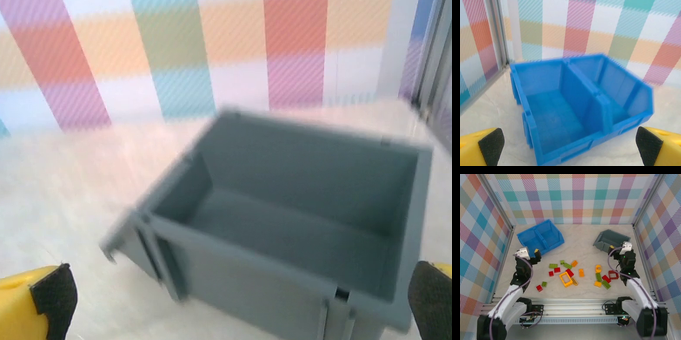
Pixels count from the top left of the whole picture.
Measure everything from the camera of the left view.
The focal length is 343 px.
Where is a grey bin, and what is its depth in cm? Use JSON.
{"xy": [248, 279], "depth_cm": 22.6}
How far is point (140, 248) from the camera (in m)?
0.282
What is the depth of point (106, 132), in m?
0.544
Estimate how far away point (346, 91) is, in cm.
54.9
